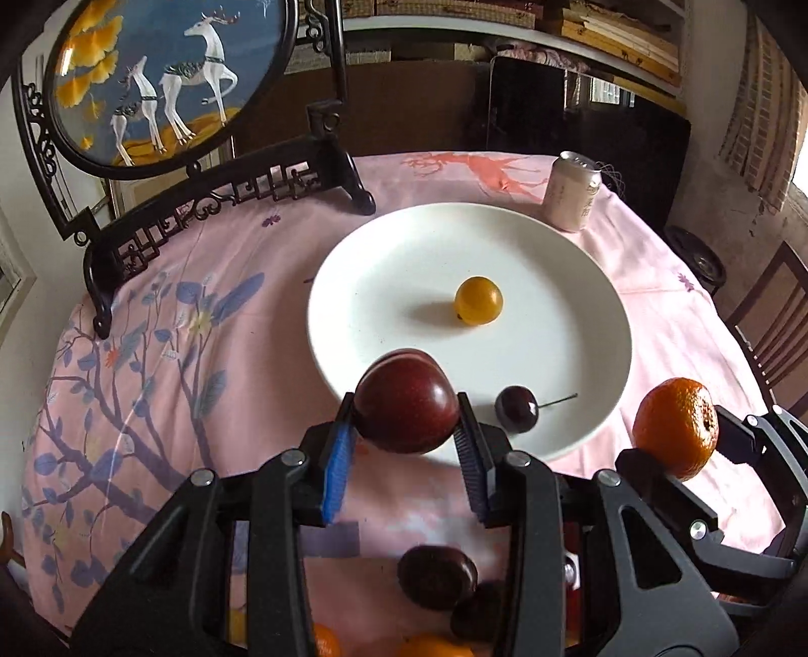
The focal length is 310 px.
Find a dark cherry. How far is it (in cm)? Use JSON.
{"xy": [516, 408], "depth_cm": 17.2}
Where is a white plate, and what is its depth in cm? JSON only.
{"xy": [384, 263], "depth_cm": 27.8}
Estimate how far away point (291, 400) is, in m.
0.202
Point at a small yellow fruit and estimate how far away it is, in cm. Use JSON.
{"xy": [478, 299], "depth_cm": 22.1}
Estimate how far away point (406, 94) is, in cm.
80.7
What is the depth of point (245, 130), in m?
0.830
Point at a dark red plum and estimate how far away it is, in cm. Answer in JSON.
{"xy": [407, 402], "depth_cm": 9.5}
